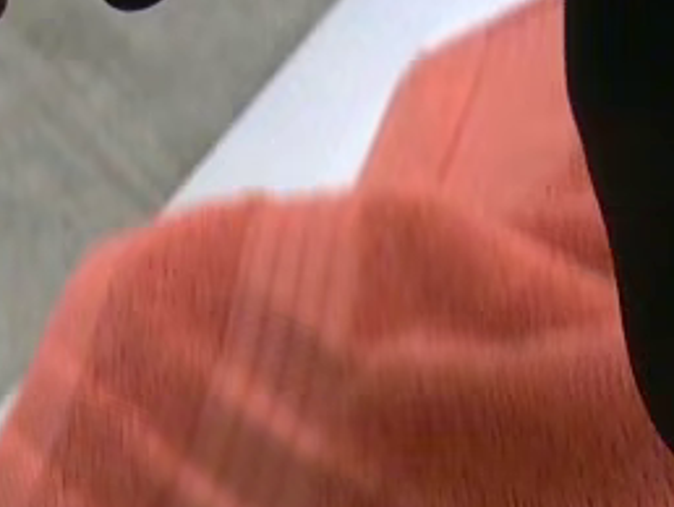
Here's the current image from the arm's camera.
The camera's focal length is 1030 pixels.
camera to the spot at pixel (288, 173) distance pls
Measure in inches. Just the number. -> 18.3
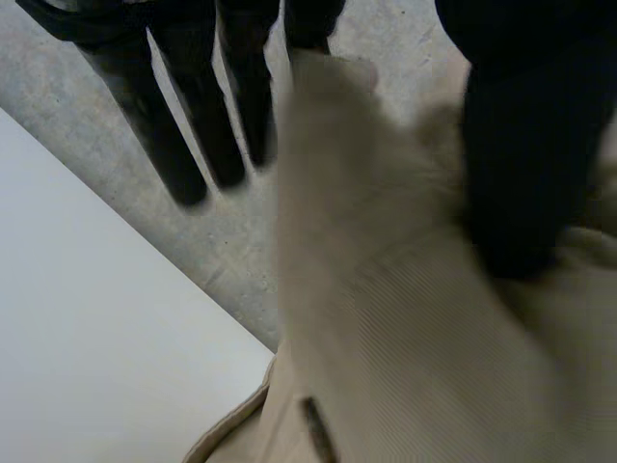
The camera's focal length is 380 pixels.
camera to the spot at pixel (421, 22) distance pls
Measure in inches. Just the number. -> 17.7
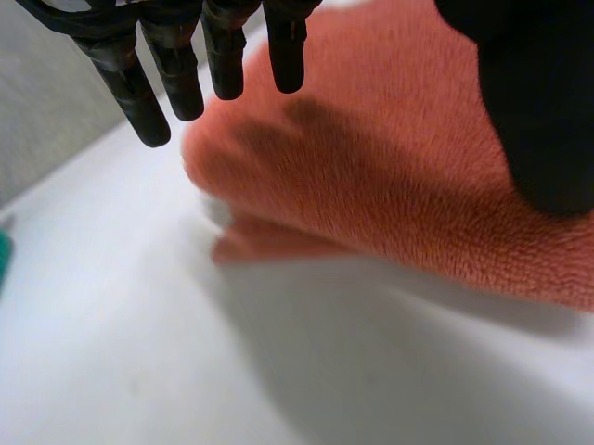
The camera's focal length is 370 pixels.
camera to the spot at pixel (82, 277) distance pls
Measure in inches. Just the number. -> 10.3
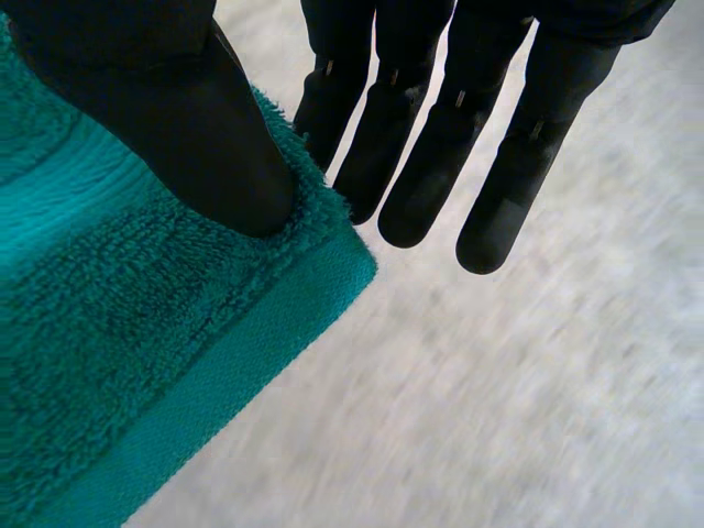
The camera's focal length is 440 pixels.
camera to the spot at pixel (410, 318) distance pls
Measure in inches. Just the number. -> 21.7
